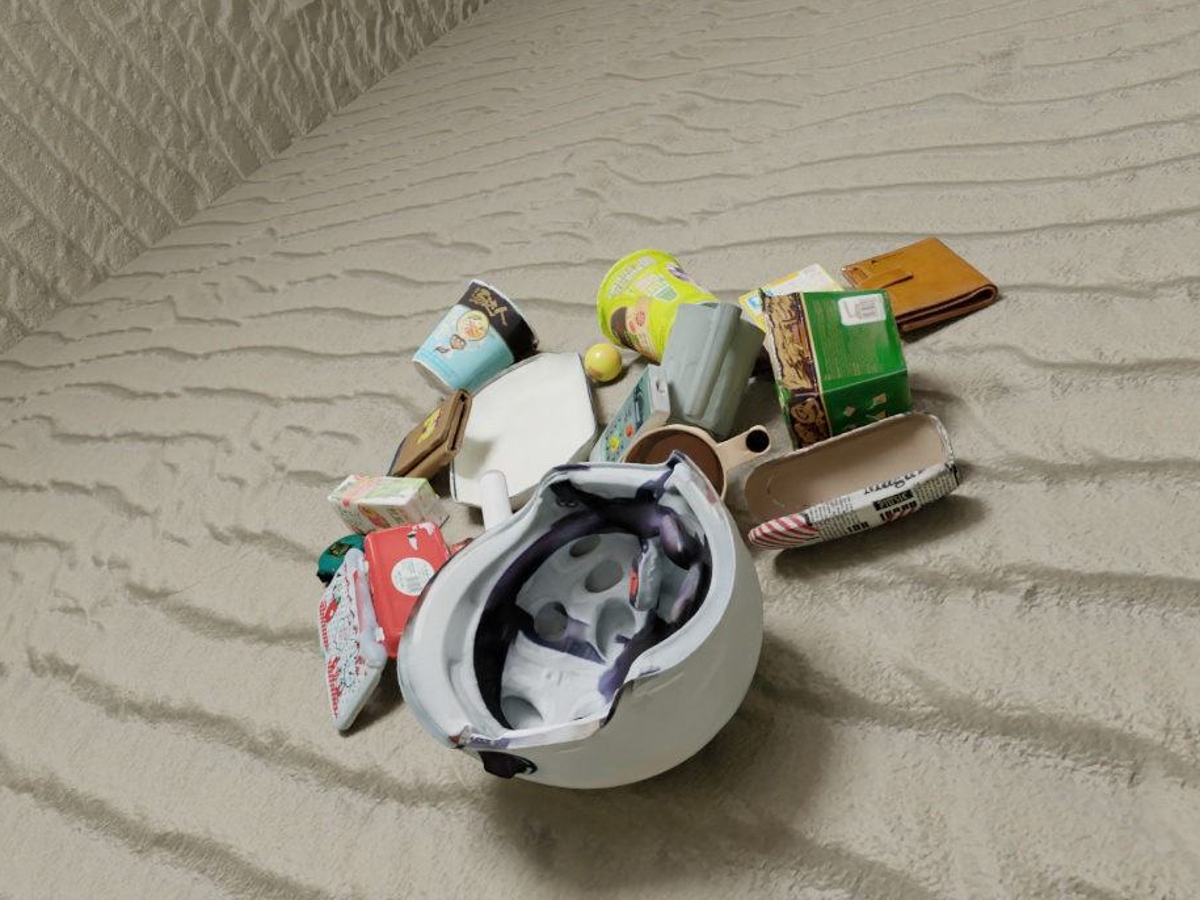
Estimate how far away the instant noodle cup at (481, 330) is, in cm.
139.4
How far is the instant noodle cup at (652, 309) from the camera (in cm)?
122.8
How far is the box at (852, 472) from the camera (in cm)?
89.9
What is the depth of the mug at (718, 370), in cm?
106.3
